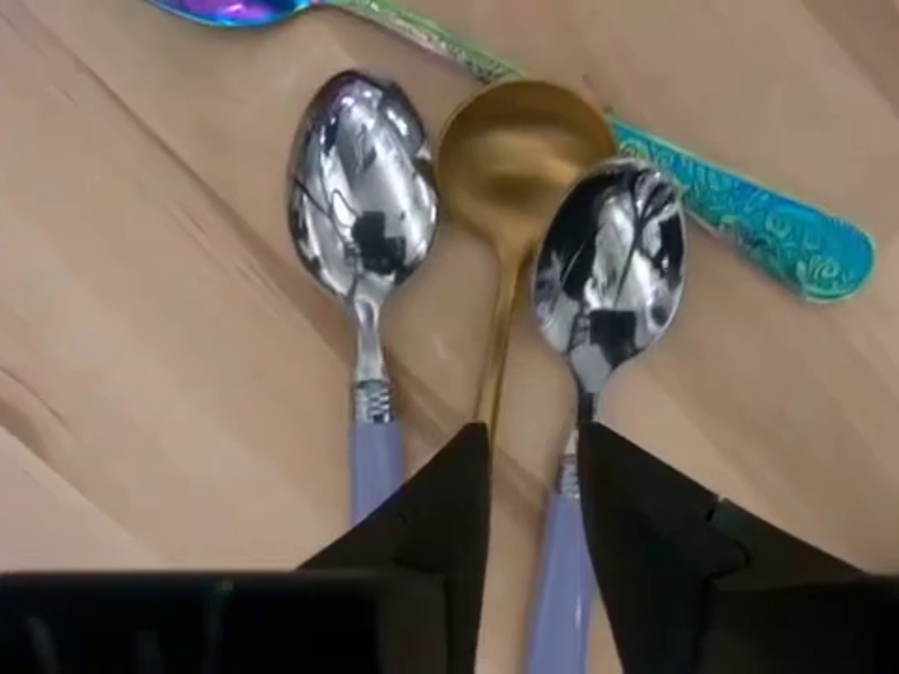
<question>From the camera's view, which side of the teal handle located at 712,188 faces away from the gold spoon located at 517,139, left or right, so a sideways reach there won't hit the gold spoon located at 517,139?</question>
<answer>Right.</answer>
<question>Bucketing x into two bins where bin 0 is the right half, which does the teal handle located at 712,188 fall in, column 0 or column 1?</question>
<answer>Column 0.</answer>
